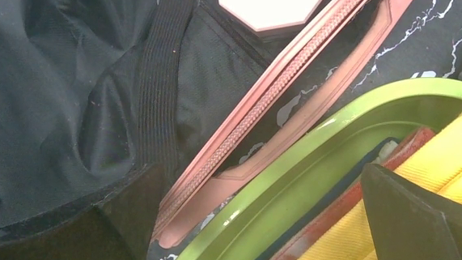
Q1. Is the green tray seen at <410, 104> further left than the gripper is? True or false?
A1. false

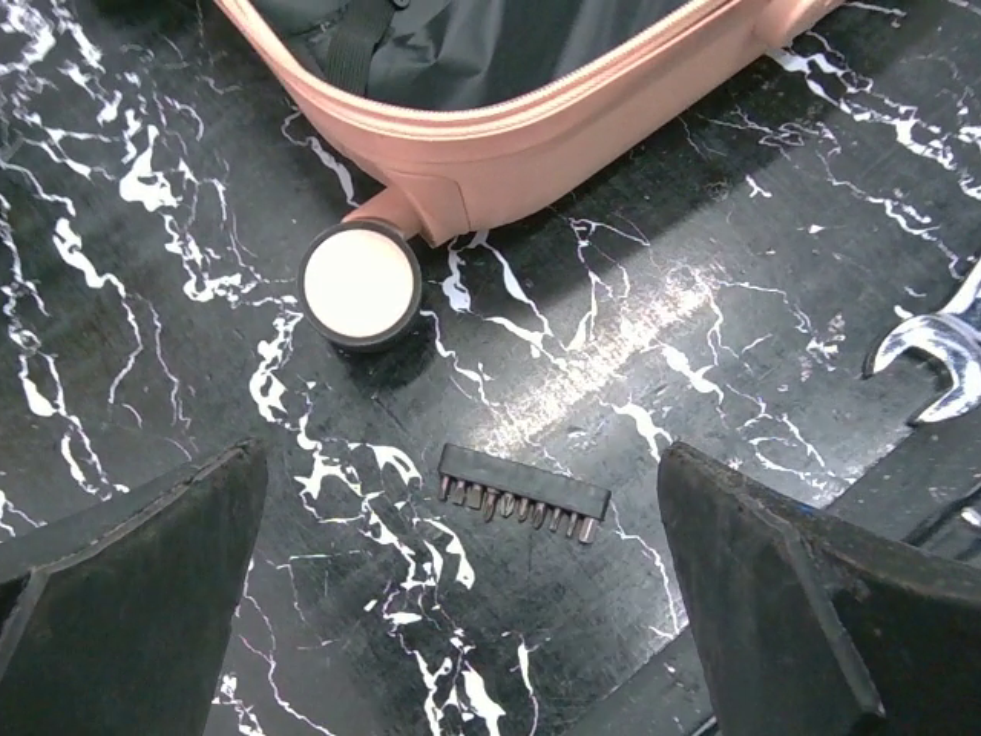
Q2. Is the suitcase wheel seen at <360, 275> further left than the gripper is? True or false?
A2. true

